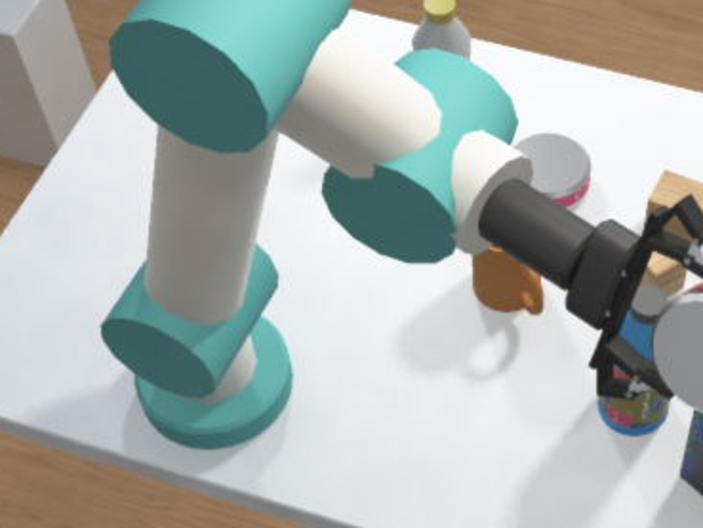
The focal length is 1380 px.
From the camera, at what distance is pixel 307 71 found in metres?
0.854

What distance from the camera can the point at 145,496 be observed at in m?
2.247

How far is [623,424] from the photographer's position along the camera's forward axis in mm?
1187

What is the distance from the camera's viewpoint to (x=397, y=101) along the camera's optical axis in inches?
35.93

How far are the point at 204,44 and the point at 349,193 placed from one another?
0.683 ft

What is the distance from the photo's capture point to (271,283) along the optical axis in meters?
1.176

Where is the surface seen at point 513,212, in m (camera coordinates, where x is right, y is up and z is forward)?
(0.109, 0.035, 0.932)

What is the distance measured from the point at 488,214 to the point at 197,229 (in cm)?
20.7

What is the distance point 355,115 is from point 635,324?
13.32 inches

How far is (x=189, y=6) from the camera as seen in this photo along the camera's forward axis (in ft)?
2.617

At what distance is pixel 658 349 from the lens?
0.891m

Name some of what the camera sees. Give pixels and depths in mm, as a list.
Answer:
- can [559, 166]: 1347 mm

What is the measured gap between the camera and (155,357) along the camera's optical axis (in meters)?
1.143

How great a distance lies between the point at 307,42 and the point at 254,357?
1.486ft

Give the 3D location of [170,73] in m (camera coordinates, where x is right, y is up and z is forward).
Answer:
(-0.104, 0.110, 0.826)
